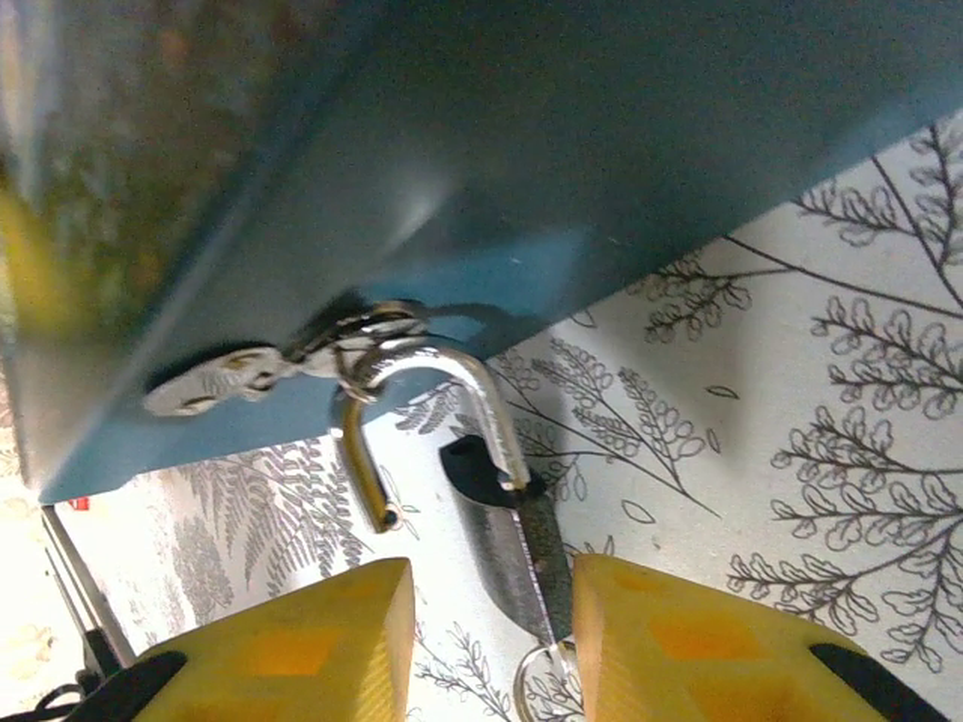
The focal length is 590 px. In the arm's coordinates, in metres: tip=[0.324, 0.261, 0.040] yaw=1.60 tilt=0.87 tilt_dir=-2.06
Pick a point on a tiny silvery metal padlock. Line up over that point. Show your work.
Tiny silvery metal padlock: at (506, 510)
Where the gripper would land: (551, 558)
Error right in the image ≈ -0.006 m
Error up in the image ≈ 0.009 m
Image right, in the arm's axes = (cos(yaw), sin(yaw)) = (cos(1.60), sin(1.60)) = (-0.029, 1.000)
Image up, in the arm's axes = (-sin(yaw), cos(yaw)) = (-1.000, -0.029)
Move = error right × image right + error up × image up = -0.006 × (-0.029, 1.000) + 0.009 × (-1.000, -0.029) = (-0.009, -0.006) m
Target = tip + move = (0.324, 0.261) + (-0.009, -0.006) = (0.315, 0.255) m
Distance to move = √((-0.009)² + (-0.006)²) = 0.011 m
Already lined up (within 0.02 m)? 0.011 < 0.02, so yes
